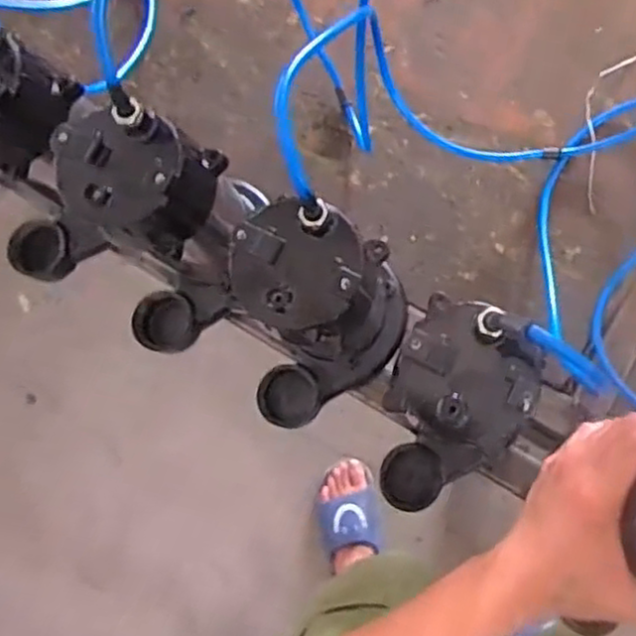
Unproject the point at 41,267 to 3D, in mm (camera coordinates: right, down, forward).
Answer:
(-257, -51, 700)

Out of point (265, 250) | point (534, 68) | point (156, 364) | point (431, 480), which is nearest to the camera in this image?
point (265, 250)

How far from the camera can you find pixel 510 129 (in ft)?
2.261

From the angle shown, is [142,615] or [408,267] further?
[142,615]

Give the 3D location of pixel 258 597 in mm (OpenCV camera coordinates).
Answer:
(-112, 565, 1524)

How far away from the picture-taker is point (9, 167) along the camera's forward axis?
534 mm

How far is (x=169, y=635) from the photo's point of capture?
151.7cm

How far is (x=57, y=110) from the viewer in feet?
1.758

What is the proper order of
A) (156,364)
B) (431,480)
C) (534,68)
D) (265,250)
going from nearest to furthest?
1. (265,250)
2. (431,480)
3. (534,68)
4. (156,364)

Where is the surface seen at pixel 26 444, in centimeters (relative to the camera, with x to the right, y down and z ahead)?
(-55.8, 23.8, 148.6)

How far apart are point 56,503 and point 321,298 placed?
4.087 ft

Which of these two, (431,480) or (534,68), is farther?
(534,68)

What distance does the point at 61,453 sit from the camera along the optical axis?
150.0 centimetres

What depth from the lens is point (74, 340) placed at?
1.442 meters

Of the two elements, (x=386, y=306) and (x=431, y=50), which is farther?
(x=431, y=50)

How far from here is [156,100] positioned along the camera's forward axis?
0.742 metres

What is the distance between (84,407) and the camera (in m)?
1.471

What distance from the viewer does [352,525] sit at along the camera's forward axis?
1.367m

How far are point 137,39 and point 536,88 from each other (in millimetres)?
421

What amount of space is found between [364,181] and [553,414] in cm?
29.0

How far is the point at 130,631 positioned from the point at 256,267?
1.292 m

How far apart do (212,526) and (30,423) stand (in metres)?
0.412

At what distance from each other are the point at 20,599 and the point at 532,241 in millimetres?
1306
